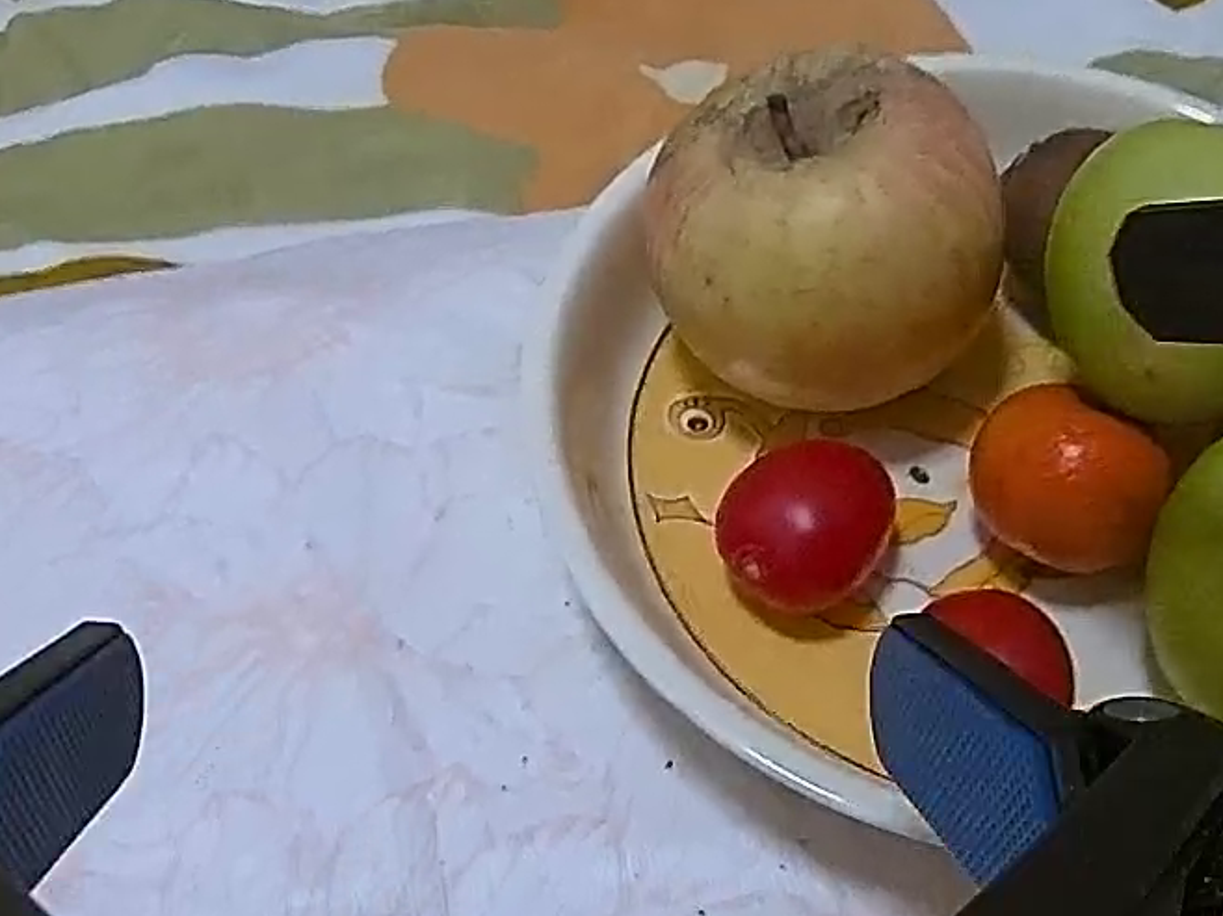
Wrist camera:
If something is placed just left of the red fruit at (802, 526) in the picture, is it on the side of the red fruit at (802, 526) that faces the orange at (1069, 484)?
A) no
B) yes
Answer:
A)
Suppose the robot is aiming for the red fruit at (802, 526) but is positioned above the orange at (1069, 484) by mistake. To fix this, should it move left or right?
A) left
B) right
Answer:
A)
